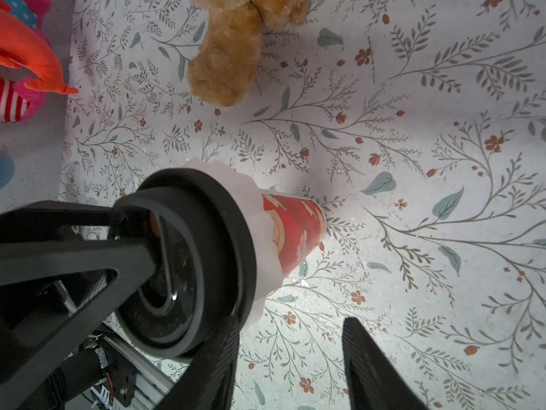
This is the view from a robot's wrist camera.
<question>What distance separates the black lid located at <213, 231> from the camera? A rough figure will do. Say it as you would aloud.</question>
<answer>ten centimetres</answer>
<question>Next, the distance between the black lid located at <213, 231> and the leak-proof paper located at <264, 280>. A rough figure will do. Say it as you would aloud.</question>
<answer>three centimetres</answer>
<question>Report the depth value at the point at <322, 212>. A rough figure will do. Say it as you would aloud.</question>
<answer>twenty-six centimetres</answer>
<question>Please compute the straight-line distance between the point at <455, 241> and the point at <302, 115>. A rough figure will do. Say it as you would aloud.</question>
<answer>twenty centimetres</answer>
<question>Looking at this photo, is the point at <455, 241> or the leak-proof paper located at <264, 280> farther from where the picture was taken?</question>
<answer>the point at <455, 241></answer>
<question>which is deeper the point at <508, 97> or the point at <229, 22></question>
<answer>the point at <229, 22></answer>
<question>Order the point at <105, 257> and the point at <302, 115> by distance to the camera: which is closest?</question>
<answer>the point at <105, 257></answer>
<question>What's the camera's distance to the point at <307, 187>? A rough figure will do. Say it as you would aloud.</question>
<answer>twenty-seven centimetres</answer>
